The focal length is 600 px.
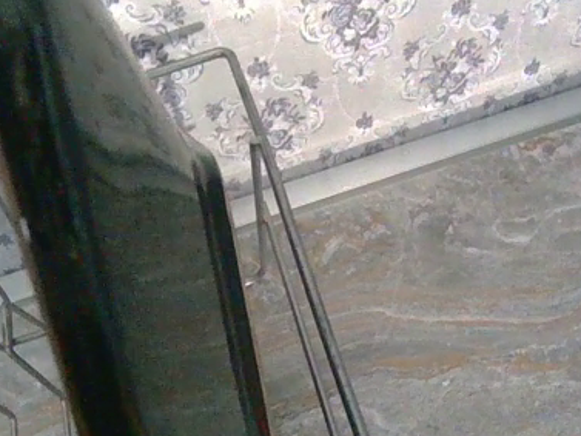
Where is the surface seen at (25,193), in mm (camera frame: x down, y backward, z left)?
(-2, -45, 20)

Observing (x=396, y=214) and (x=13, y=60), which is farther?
(x=396, y=214)

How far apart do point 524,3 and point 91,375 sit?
36.0cm

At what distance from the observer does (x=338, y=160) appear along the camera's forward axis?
1.271 feet

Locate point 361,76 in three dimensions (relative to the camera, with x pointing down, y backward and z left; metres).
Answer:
(-0.081, -0.351, -0.041)

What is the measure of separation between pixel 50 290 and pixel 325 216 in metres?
0.321

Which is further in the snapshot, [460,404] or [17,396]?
[17,396]

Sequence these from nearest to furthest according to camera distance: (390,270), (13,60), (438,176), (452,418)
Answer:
(13,60), (452,418), (390,270), (438,176)

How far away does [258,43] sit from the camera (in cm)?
31.2

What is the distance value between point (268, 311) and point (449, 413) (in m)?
0.110

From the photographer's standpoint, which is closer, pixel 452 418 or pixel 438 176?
pixel 452 418

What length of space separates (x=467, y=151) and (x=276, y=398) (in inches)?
7.63

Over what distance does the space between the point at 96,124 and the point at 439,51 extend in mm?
331

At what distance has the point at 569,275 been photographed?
32.3cm

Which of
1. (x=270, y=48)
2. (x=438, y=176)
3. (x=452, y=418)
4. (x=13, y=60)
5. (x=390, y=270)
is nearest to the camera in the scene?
(x=13, y=60)

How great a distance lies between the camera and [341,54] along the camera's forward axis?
13.16 inches

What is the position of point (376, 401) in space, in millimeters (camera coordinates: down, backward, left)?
(93, -299, -44)

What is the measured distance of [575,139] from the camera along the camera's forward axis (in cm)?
37.4

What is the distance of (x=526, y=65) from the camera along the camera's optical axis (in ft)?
1.271

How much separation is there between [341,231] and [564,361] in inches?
5.55

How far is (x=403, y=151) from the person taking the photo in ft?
1.262

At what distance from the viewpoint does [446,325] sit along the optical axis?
316 millimetres

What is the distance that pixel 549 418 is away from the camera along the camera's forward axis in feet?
0.928
